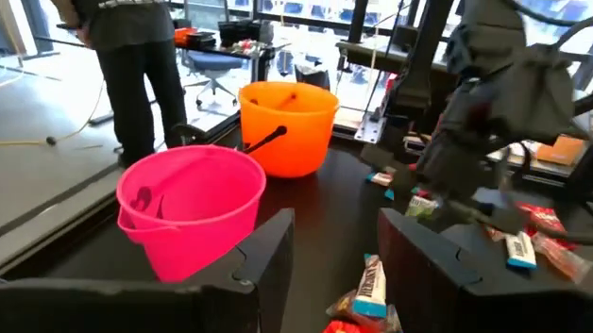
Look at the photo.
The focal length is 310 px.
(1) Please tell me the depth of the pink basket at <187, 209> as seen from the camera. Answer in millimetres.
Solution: The pink basket at <187, 209> has a depth from the camera of 397mm.
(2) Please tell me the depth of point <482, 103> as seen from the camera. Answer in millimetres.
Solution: Point <482, 103> has a depth from the camera of 282mm.
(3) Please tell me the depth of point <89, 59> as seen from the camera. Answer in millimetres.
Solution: Point <89, 59> has a depth from the camera of 3764mm.
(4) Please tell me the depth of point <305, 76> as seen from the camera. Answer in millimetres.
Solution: Point <305, 76> has a depth from the camera of 3108mm.
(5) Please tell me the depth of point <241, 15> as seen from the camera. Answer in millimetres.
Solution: Point <241, 15> has a depth from the camera of 3255mm.
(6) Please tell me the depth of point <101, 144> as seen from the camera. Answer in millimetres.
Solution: Point <101, 144> has a depth from the camera of 2278mm.
